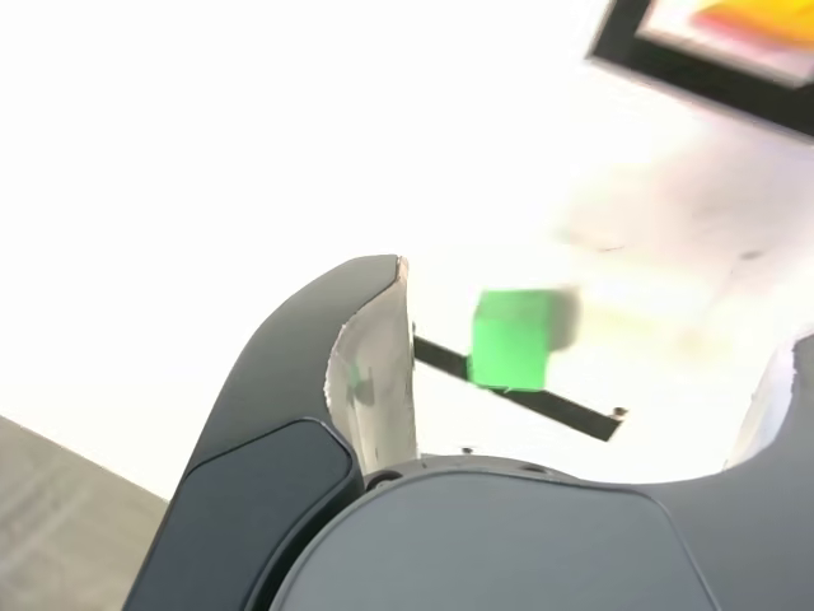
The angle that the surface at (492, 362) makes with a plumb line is 88 deg.
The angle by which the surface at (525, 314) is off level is 90 deg.
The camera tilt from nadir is 31 deg.
